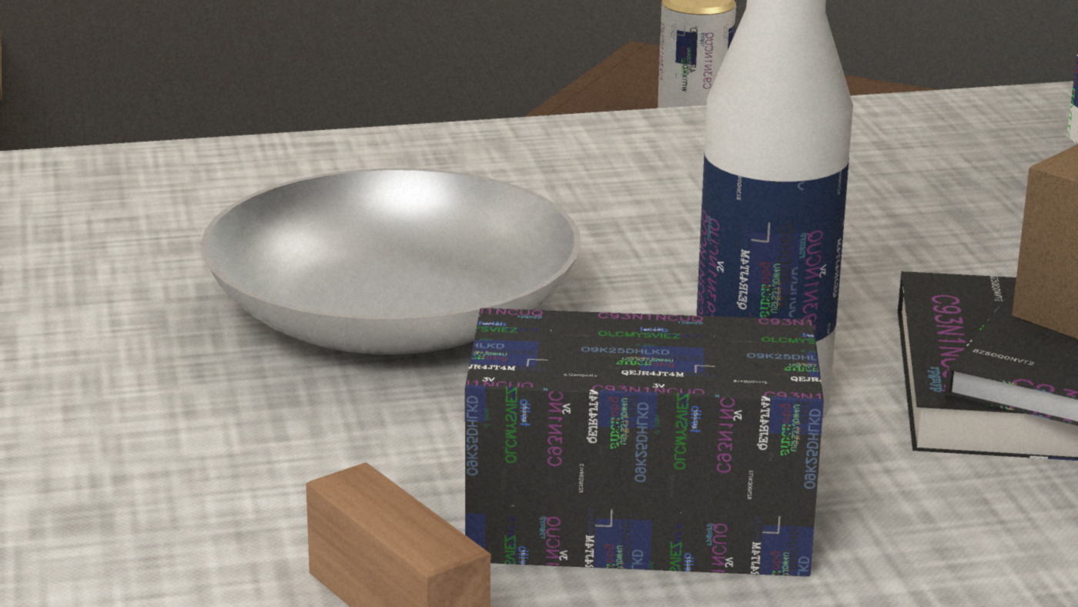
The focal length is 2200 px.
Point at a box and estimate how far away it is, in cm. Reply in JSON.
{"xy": [643, 441], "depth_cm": 81.4}
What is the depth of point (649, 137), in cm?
125.8
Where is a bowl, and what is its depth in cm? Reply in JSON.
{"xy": [389, 256], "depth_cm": 108.4}
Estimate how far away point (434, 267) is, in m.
1.078
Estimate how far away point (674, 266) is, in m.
1.094
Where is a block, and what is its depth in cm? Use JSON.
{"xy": [389, 546], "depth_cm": 77.4}
